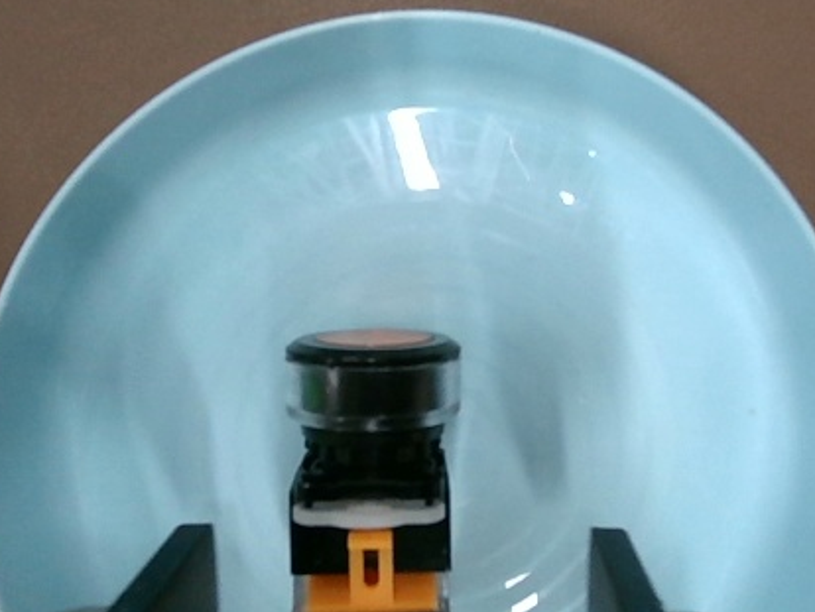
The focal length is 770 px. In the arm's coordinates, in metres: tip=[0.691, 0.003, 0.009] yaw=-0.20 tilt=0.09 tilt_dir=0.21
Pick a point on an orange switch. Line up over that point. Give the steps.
Orange switch: at (371, 479)
Going straight down, the gripper lands at: (401, 580)
Gap right in the image ≈ -0.005 m
Gap up in the image ≈ 0.030 m
Image right, in the arm's axes = (cos(yaw), sin(yaw)) = (cos(-0.20), sin(-0.20)) = (0.980, -0.199)
Image up, in the arm's axes = (-sin(yaw), cos(yaw)) = (0.199, 0.980)
Move = gap right × image right + gap up × image up = -0.005 × (0.980, -0.199) + 0.030 × (0.199, 0.980) = (0.001, 0.030) m
New position = tip + move = (0.691, 0.003) + (0.001, 0.030) = (0.692, 0.033) m
Length of the move = √(0.001² + 0.030²) = 0.030 m
Lined up to begin with (within 0.02 m)? 0.030 ≥ 0.02, so no
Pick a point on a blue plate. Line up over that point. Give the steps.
Blue plate: at (640, 304)
Going straight down, the gripper lands at: (401, 580)
Gap right in the image ≈ 0.056 m
Gap up in the image ≈ 0.058 m
Image right, in the arm's axes = (cos(yaw), sin(yaw)) = (cos(-0.20), sin(-0.20)) = (0.980, -0.199)
Image up, in the arm's axes = (-sin(yaw), cos(yaw)) = (0.199, 0.980)
Move = gap right × image right + gap up × image up = 0.056 × (0.980, -0.199) + 0.058 × (0.199, 0.980) = (0.066, 0.046) m
New position = tip + move = (0.691, 0.003) + (0.066, 0.046) = (0.757, 0.049) m
Length of the move = √(0.066² + 0.046²) = 0.080 m
Lined up to begin with (within 0.02 m)? 0.080 ≥ 0.02, so no
